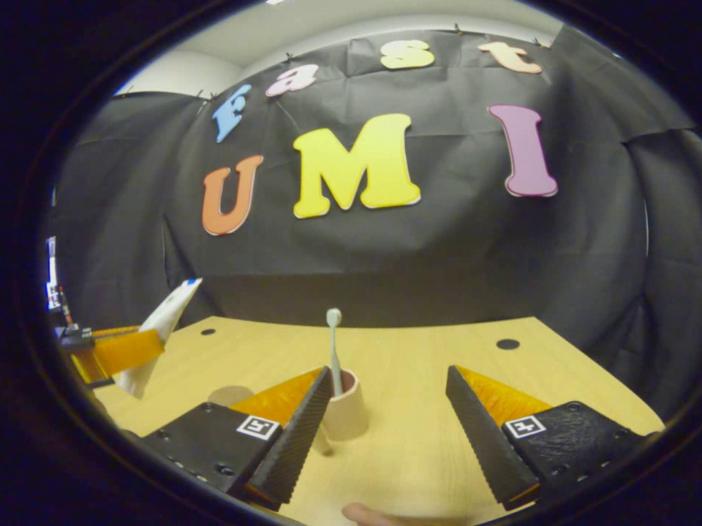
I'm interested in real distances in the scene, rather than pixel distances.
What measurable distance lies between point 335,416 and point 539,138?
0.767 m

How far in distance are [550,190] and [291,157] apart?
73.7cm

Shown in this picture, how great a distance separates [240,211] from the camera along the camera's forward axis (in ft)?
2.359

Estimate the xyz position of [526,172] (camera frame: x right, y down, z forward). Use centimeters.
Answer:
(40.9, -25.9, 41.0)

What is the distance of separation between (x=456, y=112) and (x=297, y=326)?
838mm

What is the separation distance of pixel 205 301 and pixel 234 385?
23.07 inches

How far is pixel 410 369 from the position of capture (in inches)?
15.09

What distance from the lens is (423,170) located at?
1.734ft

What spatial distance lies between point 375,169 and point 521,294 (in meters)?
0.533

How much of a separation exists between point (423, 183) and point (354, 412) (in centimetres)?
55.1

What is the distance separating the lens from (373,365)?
0.419 metres

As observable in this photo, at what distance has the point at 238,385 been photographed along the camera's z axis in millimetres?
356

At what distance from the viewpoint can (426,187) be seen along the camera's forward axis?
20.83 inches

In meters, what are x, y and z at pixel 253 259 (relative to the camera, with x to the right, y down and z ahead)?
(-0.310, -0.013, 0.699)

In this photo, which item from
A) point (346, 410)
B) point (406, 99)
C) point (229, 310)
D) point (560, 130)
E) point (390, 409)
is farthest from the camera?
point (229, 310)

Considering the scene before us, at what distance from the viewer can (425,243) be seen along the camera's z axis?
54.0cm

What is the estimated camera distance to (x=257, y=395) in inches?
3.99

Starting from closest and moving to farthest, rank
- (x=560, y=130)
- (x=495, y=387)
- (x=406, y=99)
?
(x=495, y=387), (x=560, y=130), (x=406, y=99)

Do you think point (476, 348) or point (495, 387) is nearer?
point (495, 387)

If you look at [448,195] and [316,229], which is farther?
[316,229]

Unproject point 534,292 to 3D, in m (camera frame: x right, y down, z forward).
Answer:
(0.459, 0.084, 0.461)

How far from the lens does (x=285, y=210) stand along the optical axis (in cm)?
66.0
